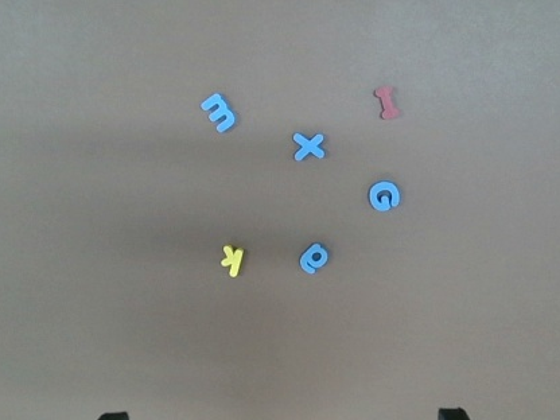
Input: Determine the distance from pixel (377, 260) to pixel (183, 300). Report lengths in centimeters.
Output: 23.4 cm
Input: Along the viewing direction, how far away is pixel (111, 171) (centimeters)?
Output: 60.5 cm
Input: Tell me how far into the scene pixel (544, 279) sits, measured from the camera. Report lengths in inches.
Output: 21.5 in
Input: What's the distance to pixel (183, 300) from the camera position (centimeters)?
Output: 62.6 cm
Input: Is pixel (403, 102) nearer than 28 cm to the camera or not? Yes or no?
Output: no
